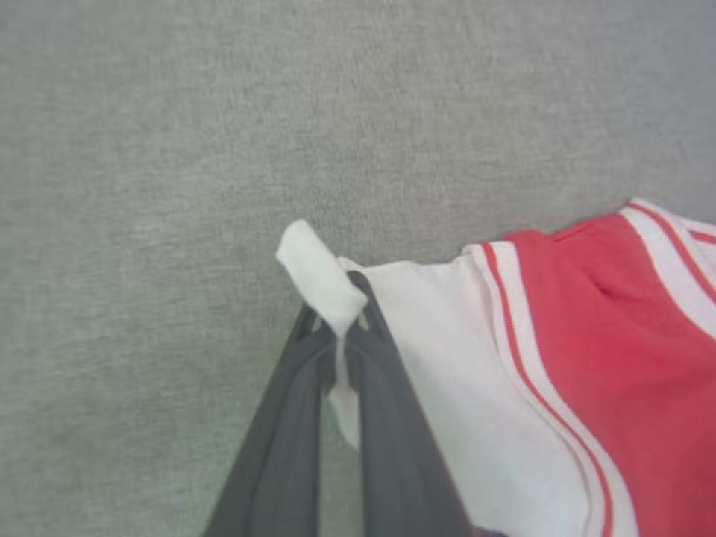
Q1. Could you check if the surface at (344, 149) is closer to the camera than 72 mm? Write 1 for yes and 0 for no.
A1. 0

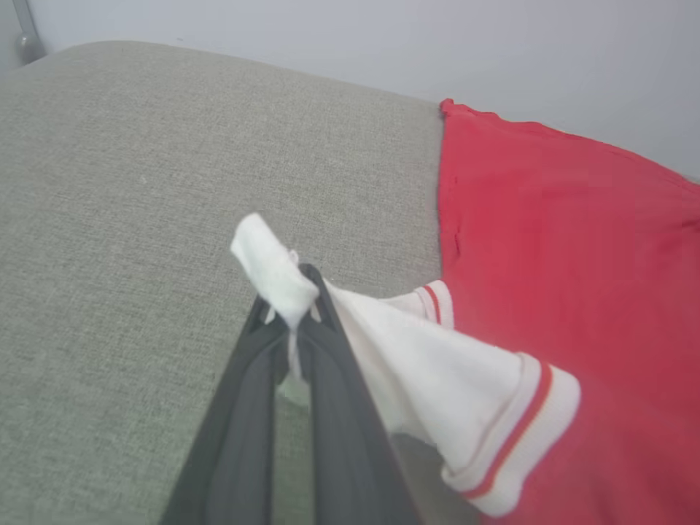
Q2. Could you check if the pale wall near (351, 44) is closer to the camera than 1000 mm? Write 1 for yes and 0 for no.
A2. 1

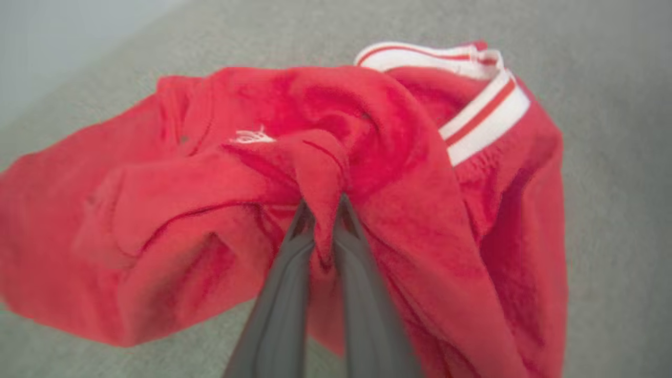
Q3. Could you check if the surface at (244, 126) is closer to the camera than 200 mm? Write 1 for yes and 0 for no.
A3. 1

